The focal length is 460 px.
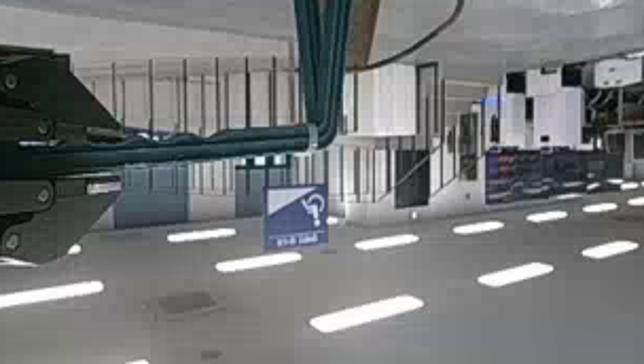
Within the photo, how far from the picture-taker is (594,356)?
3551 millimetres

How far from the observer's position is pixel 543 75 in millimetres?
6050

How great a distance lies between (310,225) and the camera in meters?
4.173

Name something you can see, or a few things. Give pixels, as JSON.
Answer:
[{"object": "handle", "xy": [331, 13]}]

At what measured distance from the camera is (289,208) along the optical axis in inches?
158.67

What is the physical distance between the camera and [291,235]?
13.253 ft

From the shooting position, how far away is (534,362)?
11.508 ft
